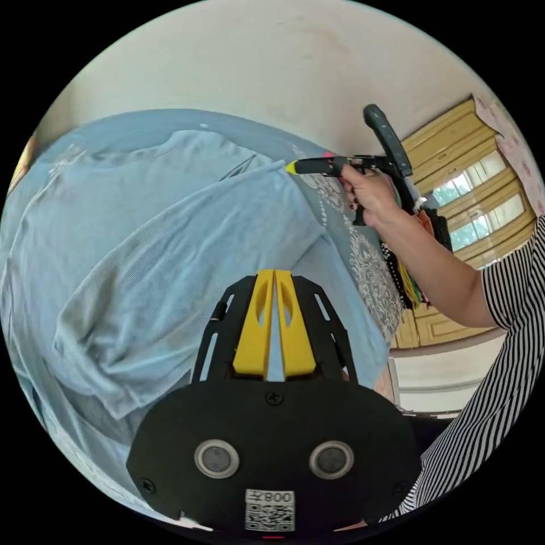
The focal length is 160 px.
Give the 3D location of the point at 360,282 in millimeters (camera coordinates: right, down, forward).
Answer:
(300, 15, 505)

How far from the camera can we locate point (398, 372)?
5.543ft

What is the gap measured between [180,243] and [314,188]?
1.701ft

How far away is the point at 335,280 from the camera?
43.6 centimetres

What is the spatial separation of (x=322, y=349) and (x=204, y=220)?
0.928ft

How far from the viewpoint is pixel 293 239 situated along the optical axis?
361mm

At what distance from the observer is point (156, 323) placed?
0.17 m

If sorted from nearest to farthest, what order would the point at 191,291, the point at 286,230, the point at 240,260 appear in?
1. the point at 191,291
2. the point at 240,260
3. the point at 286,230

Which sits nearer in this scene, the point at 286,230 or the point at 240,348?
the point at 240,348

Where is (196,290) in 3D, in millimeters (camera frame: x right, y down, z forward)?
(-115, 19, 219)

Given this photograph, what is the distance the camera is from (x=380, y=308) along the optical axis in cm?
53.8

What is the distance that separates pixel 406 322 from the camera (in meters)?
1.57

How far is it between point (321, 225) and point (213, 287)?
0.36m

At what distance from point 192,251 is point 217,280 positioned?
0.07 metres

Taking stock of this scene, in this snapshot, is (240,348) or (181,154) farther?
(181,154)

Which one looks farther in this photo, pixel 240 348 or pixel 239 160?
pixel 239 160

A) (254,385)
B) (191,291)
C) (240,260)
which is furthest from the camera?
(240,260)

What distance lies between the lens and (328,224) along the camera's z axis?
504 millimetres

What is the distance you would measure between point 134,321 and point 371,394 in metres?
0.24

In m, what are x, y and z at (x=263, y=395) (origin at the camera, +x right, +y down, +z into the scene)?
(-0.004, 0.042, 0.047)

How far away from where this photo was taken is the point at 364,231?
682 mm

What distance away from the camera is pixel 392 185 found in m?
0.83

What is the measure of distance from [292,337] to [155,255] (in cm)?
24.3
